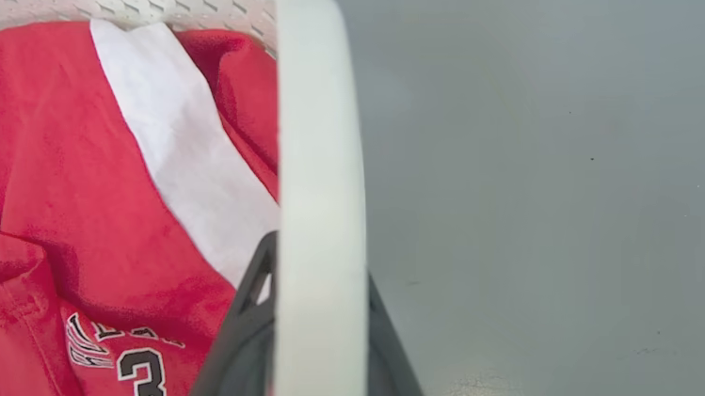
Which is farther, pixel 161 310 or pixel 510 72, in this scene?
pixel 510 72

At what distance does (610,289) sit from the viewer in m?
0.391

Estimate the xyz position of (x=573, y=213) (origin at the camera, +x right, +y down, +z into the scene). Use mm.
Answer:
(180, 12, 400)

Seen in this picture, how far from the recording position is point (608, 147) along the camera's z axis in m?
0.397

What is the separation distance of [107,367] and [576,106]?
1.279ft

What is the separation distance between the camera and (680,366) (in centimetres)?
37.8

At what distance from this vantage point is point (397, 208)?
1.388 ft

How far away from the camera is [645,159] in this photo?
39.1cm

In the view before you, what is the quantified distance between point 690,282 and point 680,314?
26mm

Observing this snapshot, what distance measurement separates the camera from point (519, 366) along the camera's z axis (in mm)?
401

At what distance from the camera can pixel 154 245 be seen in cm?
18.5

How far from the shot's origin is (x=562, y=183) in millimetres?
403

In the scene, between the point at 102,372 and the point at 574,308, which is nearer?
the point at 102,372

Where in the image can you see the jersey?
(25, 199)

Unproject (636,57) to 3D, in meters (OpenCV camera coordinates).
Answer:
(0.233, -0.116, 0.395)

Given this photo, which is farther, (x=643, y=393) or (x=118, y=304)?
(x=643, y=393)

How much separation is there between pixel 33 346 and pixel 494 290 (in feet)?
1.104

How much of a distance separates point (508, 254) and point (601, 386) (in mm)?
118
